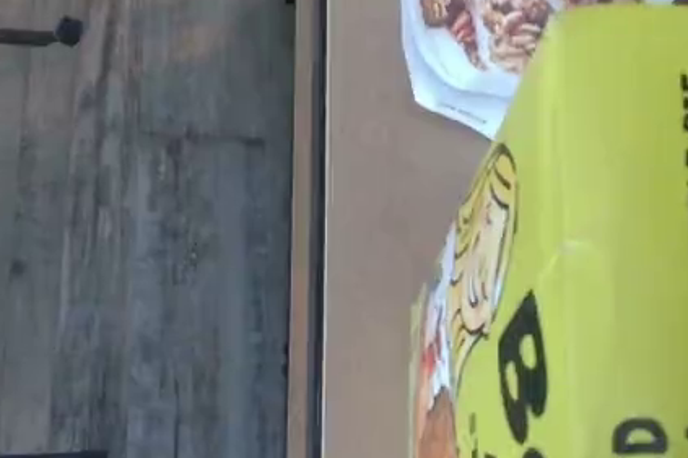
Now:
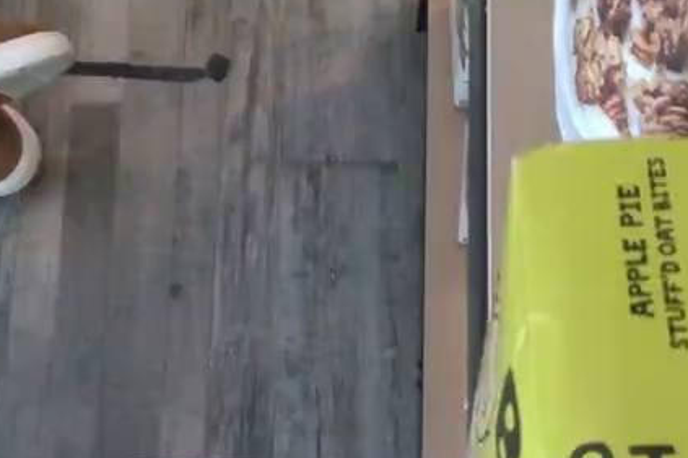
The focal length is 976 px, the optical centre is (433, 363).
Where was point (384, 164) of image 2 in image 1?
[250, 140]
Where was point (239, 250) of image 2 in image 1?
[91, 227]
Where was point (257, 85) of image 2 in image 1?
[112, 51]
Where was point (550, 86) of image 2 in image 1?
[397, 14]
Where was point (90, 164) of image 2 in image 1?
out of view
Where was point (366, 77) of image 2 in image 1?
[231, 48]
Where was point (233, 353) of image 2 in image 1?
[82, 336]
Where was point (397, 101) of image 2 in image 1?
[264, 75]
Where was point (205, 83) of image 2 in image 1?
[55, 48]
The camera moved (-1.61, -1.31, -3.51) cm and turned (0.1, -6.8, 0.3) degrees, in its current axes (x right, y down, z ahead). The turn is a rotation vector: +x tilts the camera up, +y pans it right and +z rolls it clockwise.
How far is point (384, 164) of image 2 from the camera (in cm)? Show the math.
In image 1: (250, 140)
Lens distortion: small
Corrected for the turn = (250, 140) rotated by (-0.1, 6.8, -0.3) degrees = (367, 146)
Parallax in y = 146 − 164 = -18 px
Pixels from centre = 146 − 363 = -217 px
Depth = (focal length × move down − pixels from centre × move ahead) ÷ parallax = (976 × (-1.31) − (-217) × (-3.51)) ÷ (-18) = (-1278.56 − 761.67) ÷ (-18) = -2040.23 ÷ (-18) = 113.3 cm
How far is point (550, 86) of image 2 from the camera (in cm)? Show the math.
In image 1: (397, 14)
Lens distortion: small
Corrected for the turn = (397, 14) rotated by (-0.1, 6.8, -0.3) degrees = (511, 15)
Parallax in y = 15 − 86 = -71 px
Pixels from centre = 15 − 363 = -348 px
Depth = (focal length × move down − pixels from centre × move ahead) ÷ parallax = (976 × (-1.31) − (-348) × (-3.51)) ÷ (-71) = (-1278.56 − 1221.48) ÷ (-71) = -2500.04 ÷ (-71) = 35.2 cm
